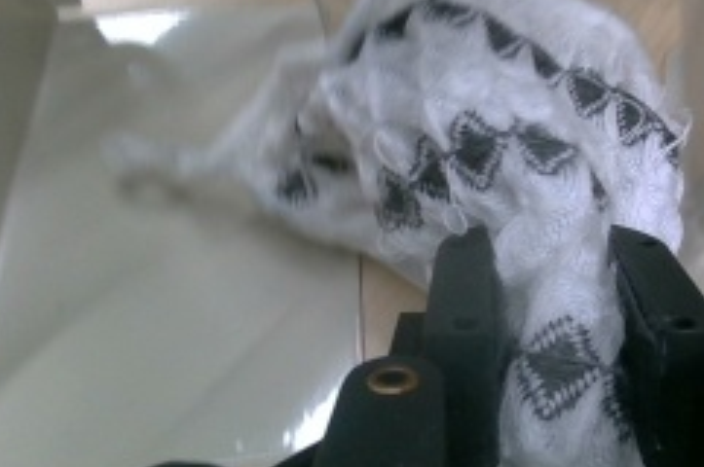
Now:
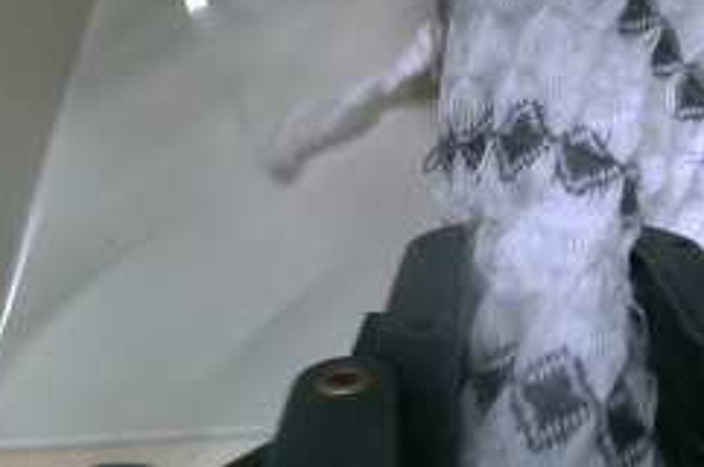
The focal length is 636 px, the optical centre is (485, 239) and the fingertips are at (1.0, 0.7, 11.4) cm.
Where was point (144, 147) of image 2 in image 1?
[94, 214]
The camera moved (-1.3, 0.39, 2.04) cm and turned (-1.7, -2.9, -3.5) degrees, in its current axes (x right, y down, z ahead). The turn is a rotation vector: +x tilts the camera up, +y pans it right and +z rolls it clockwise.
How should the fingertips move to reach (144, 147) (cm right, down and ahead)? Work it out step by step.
Match in image 1: (94, 214)
Lens distortion: small
Without the rotation = (94, 214) rotated by (1.7, 2.9, 3.5) degrees = (139, 174)
Disparity in y = 174 - 147 = 27 px
Pixels from centre = 174 - 239 = -65 px
Depth = (focal length · move down - pixels from centre · move ahead) / disparity = (636 · 0.39 - (-65) · 2.04) / 27 = (248.04 - (-132.6)) / 27 = 380.64 / 27 = 14.1 cm
Right of the camera = (x - centre x) · depth / focal length = (144 - 485) · 14.1 / 636 = -7.6 cm
Down from the camera = (y - centre y) · depth / focal length = (147 - 239) · 14.1 / 636 = -2.0 cm
Offset = (right, down, depth) - fingertips = (-7.6, -2.0, 14.1) - (1.0, 0.7, 11.4) = (-8.6, -2.7, 2.7) cm
Between the fingers? no
